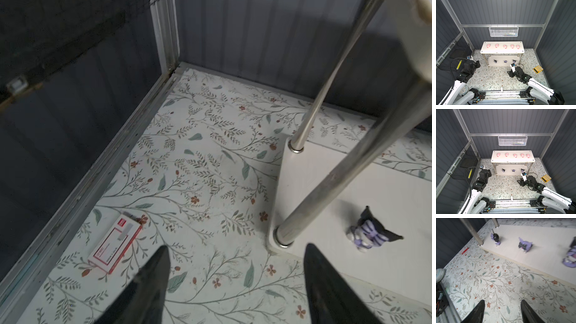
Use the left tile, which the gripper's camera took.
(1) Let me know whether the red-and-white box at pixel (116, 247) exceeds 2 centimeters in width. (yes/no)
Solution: Yes
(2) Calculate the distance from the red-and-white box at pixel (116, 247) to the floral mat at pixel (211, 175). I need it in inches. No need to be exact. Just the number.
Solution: 7
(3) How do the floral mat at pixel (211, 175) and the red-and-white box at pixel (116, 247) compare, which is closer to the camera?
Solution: red-and-white box
